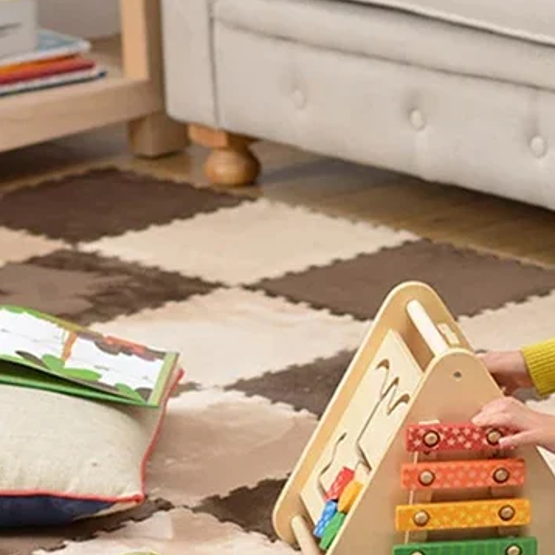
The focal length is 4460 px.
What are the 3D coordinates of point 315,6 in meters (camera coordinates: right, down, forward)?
(0.05, -0.34, 5.58)

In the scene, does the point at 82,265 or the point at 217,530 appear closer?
the point at 217,530

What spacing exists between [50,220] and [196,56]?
0.39 metres

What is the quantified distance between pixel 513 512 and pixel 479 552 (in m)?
0.04

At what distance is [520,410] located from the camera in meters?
3.38

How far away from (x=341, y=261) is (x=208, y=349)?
57 centimetres

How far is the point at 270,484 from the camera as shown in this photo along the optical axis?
13.1ft

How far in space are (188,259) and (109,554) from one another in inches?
63.2

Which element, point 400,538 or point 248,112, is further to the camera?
point 248,112

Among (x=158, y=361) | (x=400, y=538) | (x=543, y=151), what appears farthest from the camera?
(x=543, y=151)

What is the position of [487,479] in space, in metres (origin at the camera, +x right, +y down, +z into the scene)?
(0.16, 0.15, 3.39)

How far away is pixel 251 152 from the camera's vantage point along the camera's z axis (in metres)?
5.98

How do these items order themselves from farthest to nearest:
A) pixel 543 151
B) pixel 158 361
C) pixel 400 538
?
1. pixel 543 151
2. pixel 158 361
3. pixel 400 538

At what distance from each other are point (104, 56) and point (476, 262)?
148 cm

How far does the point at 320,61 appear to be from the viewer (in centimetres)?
559

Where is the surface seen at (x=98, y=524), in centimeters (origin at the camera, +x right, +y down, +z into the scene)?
(-15, 21, 383)

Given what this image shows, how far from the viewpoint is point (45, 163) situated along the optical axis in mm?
6148

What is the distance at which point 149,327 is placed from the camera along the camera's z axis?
4830 mm

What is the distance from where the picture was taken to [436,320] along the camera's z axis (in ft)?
12.1

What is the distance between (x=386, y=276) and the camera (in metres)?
5.11

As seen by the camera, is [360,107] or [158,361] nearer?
[158,361]

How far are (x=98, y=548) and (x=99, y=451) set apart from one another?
9 centimetres

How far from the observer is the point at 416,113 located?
5.42m
